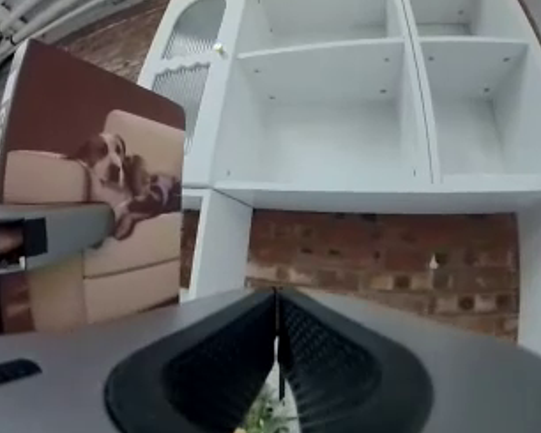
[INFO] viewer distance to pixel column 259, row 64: 56.9cm
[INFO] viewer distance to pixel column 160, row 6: 121.4cm
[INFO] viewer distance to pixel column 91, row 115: 15.2cm
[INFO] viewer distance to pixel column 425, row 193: 40.7cm
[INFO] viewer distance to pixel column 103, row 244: 17.9cm
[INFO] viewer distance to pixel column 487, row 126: 58.1cm
